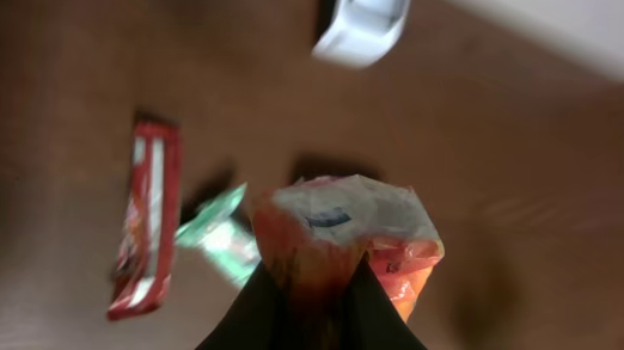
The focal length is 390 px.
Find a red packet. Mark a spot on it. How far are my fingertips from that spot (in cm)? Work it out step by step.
Where the fingertips would meet: pixel (300, 272), depth ≈ 9.5 cm
Red packet: pixel (146, 253), depth ≈ 33.8 cm
Forward = object depth - fingertip depth = 33.8 - 9.5 = 24.3 cm
Right of the fingertips ≈ -13.7 cm
Down from the fingertips ≈ 7.0 cm
Distance = √(forward² + right² + down²) = √(24.3² + (-13.7)² + 7.0²) = 28.8 cm
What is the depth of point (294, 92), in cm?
46.3
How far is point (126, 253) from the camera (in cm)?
34.8
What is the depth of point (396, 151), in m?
0.53
